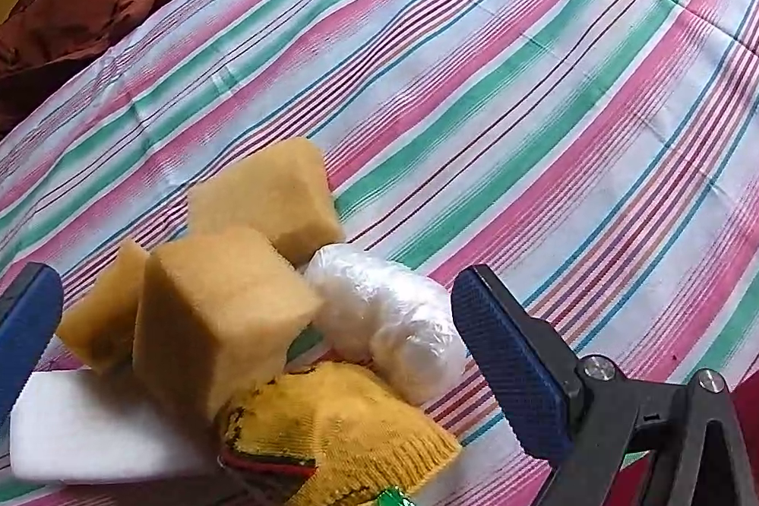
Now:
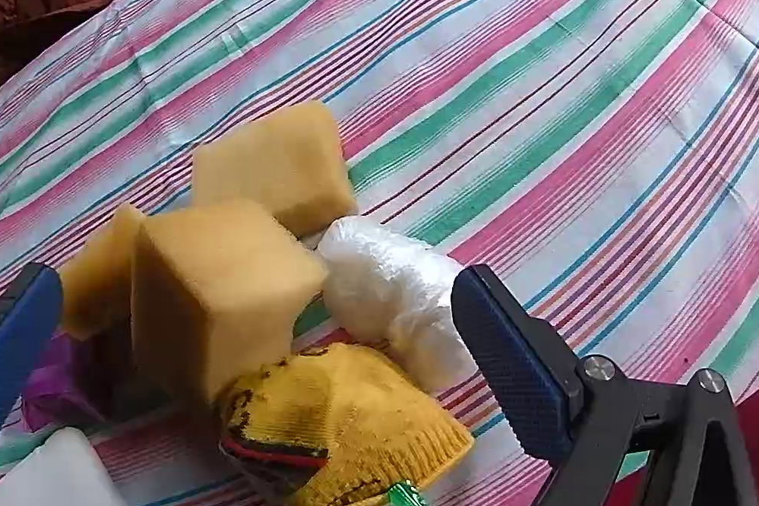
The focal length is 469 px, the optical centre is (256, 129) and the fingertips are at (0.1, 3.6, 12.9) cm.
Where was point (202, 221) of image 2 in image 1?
[208, 249]
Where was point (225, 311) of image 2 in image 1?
[232, 334]
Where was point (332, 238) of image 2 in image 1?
[315, 264]
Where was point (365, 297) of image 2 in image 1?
[347, 316]
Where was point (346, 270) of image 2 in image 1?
[329, 293]
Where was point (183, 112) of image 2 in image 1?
[179, 154]
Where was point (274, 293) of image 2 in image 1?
[276, 315]
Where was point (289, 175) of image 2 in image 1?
[276, 210]
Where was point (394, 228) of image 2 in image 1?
[376, 252]
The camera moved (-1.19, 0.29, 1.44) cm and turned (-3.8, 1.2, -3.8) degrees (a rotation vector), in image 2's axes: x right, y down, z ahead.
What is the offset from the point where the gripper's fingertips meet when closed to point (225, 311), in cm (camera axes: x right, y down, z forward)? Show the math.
In image 1: (232, 334)
Lens distortion: too large to triangulate
Depth by eye ~ 12.7 cm
Right of the camera ~ -0.9 cm
Down from the camera ~ 5.2 cm
Offset = (right, down, depth) - fingertips = (-0.9, 5.2, 12.7) - (0.1, 3.6, 12.9) = (-1.0, 1.6, -0.2) cm
Between the fingers? maybe
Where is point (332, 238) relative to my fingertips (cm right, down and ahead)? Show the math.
In image 1: (315, 264)
Lens distortion: small
Without the rotation = (315, 264) rotated by (3.8, -1.2, 3.8) degrees = (296, 234)
Disparity in x = 296 - 332 = -36 px
Pixels from centre = 296 - 256 = 40 px
Depth = (focal length * move right - pixels from centre * move ahead) / disparity = (469 * (-1.19) - 40 * 1.44) / (-36) = (-558.11 - 57.6) / (-36) = -615.71 / (-36) = 17.1 cm
Right of the camera = (x - centre x) * depth / focal length = (332 - 256) * 17.1 / 469 = 2.8 cm
Down from the camera = (y - centre y) * depth / focal length = (238 - 129) * 17.1 / 469 = 4.0 cm
Offset = (right, down, depth) - fingertips = (2.8, 4.0, 17.1) - (0.1, 3.6, 12.9) = (2.7, 0.4, 4.2) cm
Between the fingers? no
